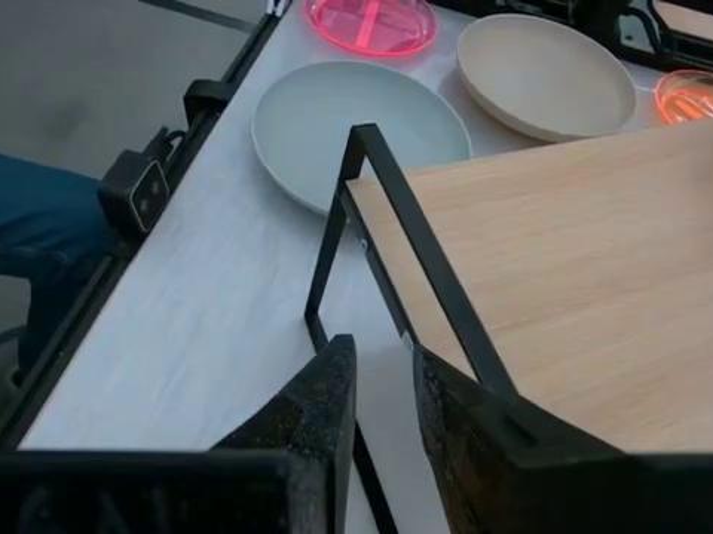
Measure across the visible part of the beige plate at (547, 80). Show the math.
Physical size ~ 19.4 cm
Edge pixels: (460, 37), (626, 120)
Size in pixels = sqrt((626 - 460)**2 + (120 - 37)**2) = 186 px
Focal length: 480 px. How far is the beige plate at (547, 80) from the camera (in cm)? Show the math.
Depth = focal length * physical size / size in pixels = 480 * 19.4 / 186 = 50.1 cm
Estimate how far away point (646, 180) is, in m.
0.250
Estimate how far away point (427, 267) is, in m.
0.165
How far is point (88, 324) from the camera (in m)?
0.323
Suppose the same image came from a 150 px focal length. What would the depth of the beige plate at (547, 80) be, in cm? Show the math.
Depth = focal length * physical size / size in pixels = 150 * 19.4 / 186 = 15.6 cm
